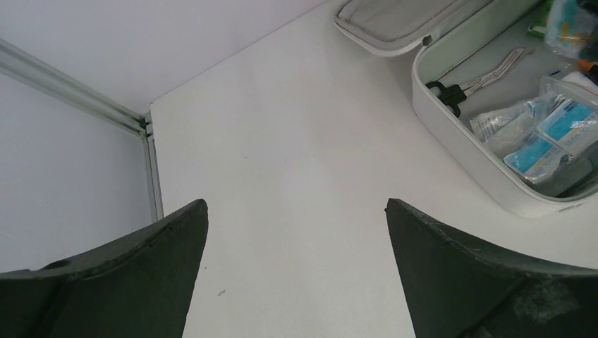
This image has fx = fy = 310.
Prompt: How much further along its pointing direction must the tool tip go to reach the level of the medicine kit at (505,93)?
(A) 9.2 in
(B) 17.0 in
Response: (A) 9.2 in

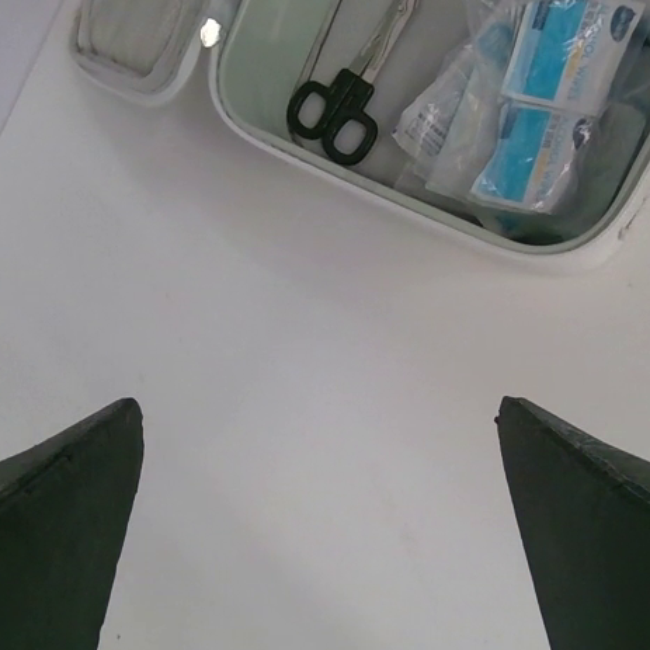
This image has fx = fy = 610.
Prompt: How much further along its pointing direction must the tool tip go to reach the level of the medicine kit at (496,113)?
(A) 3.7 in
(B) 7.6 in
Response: (B) 7.6 in

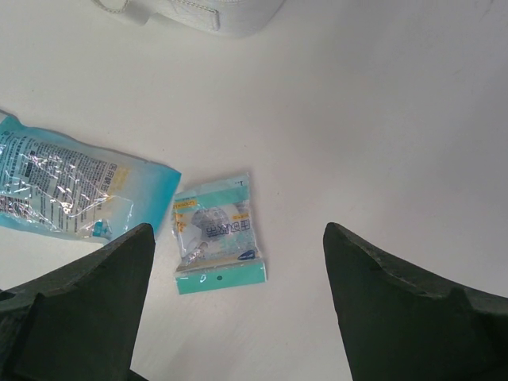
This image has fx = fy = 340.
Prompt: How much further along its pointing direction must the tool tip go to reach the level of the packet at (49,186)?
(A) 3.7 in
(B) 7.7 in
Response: (A) 3.7 in

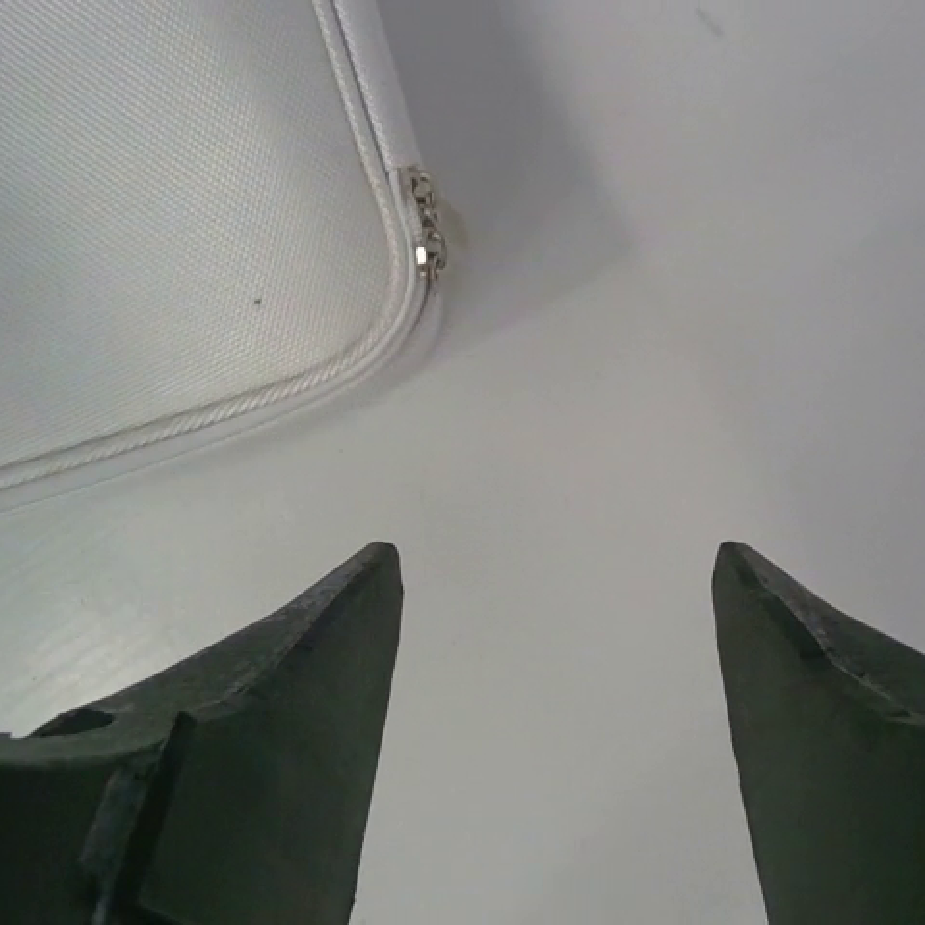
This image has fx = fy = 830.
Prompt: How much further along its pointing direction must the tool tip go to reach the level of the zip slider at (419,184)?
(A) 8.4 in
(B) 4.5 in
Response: (B) 4.5 in

